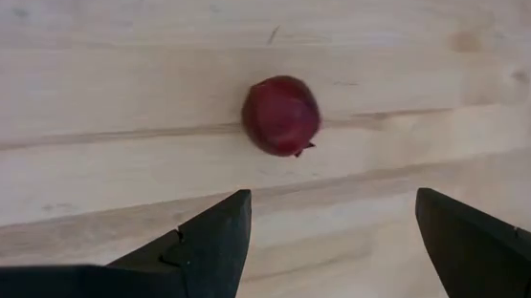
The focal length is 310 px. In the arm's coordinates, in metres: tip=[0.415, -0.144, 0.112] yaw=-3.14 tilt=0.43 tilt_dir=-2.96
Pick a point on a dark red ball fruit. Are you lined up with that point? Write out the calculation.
Dark red ball fruit: at (280, 115)
Spot straight below the gripper: (265, 145)
Error right in the picture ≈ 0.008 m
Error up in the picture ≈ 0.017 m
Picture right, in the arm's axes = (cos(yaw), sin(yaw)) = (cos(-3.14), sin(-3.14)) = (-1.000, -0.002)
Picture up, in the arm's axes = (-sin(yaw), cos(yaw)) = (0.002, -1.000)
Move = error right × picture right + error up × picture up = 0.008 × (-1.000, -0.002) + 0.017 × (0.002, -1.000) = (-0.008, -0.017) m
Target = tip + move = (0.415, -0.144) + (-0.008, -0.017) = (0.407, -0.161) m
Length of the move = √((-0.008)² + (-0.017)²) = 0.019 m
Lined up (within 0.02 m)? 0.019 < 0.02, so yes
